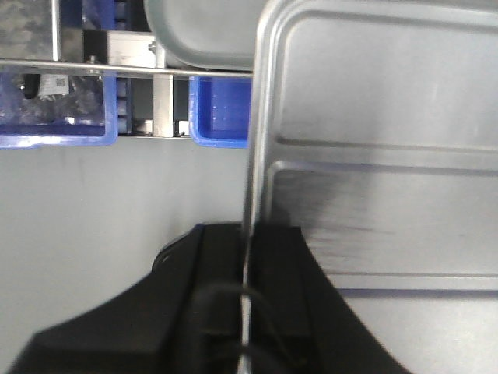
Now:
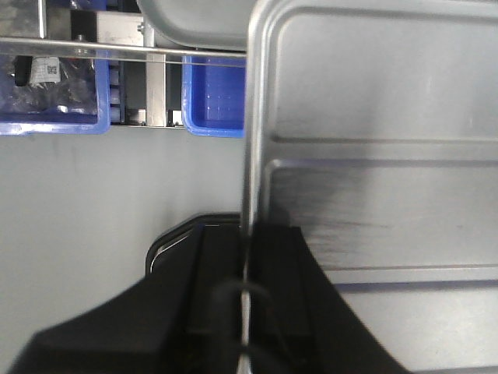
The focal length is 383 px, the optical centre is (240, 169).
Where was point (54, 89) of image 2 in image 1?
[62, 101]
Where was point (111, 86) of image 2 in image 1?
[119, 98]
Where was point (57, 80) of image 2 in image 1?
[66, 92]
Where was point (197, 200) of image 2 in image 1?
[202, 210]
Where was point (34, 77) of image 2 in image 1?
[43, 89]
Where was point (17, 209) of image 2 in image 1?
[25, 220]
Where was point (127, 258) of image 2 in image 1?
[133, 268]
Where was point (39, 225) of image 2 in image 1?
[47, 236]
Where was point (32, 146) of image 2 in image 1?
[40, 159]
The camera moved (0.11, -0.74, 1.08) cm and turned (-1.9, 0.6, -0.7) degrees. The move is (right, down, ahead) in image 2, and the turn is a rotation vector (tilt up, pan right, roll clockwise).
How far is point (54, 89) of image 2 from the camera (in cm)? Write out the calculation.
In image 1: (62, 101)
Lens distortion: small
With the camera's turn undone = (62, 101) rotated by (1.9, -0.6, 0.7) degrees = (57, 85)
Disparity in y = 85 - 89 = -4 px, too small to triangulate
Depth by eye ≈ 72.0 cm
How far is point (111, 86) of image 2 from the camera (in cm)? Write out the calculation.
In image 1: (119, 98)
Lens distortion: small
With the camera's turn undone = (119, 98) rotated by (1.9, -0.6, 0.7) degrees = (115, 83)
Disparity in x = 115 - 111 = 4 px, too small to triangulate
Depth by eye ≈ 66.5 cm
